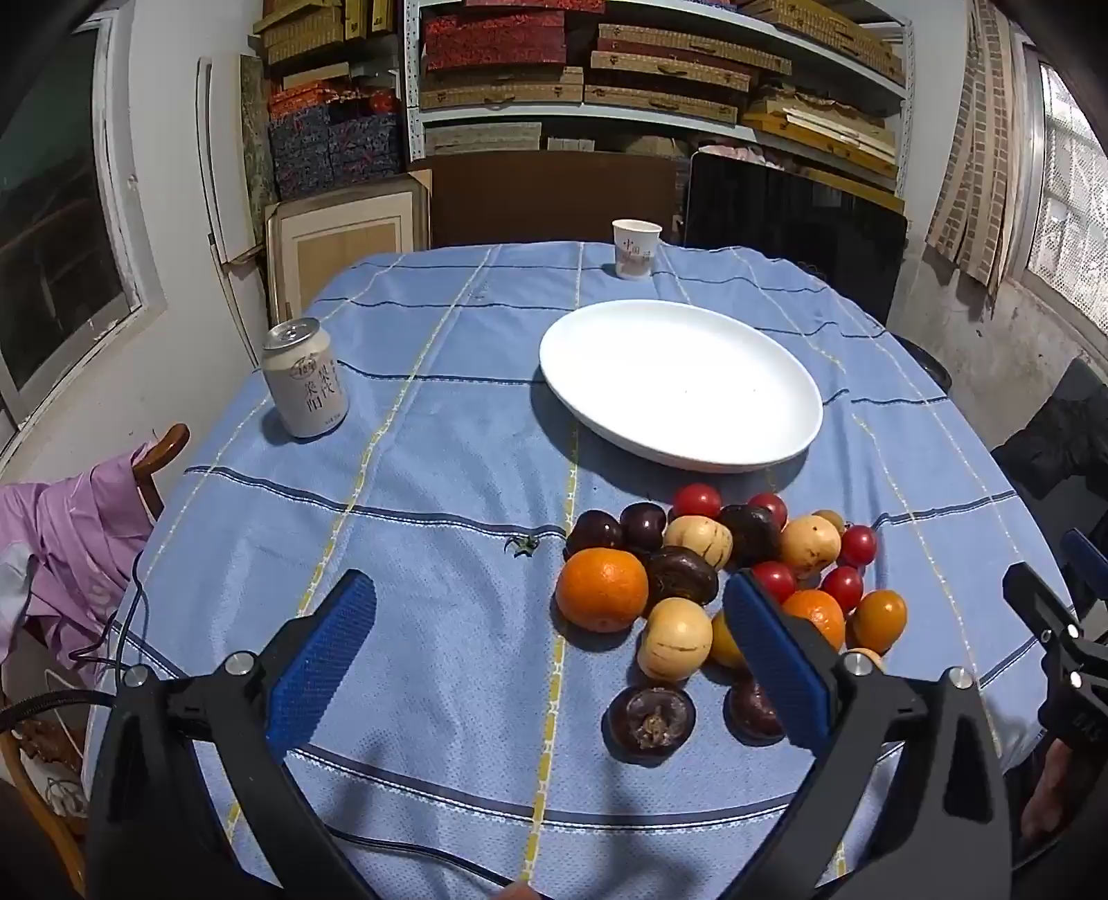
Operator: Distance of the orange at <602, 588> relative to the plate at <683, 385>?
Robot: 243 millimetres
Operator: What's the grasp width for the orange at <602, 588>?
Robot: 45 millimetres
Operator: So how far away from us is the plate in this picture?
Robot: 373 millimetres
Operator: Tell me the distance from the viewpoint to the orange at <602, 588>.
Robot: 191 millimetres
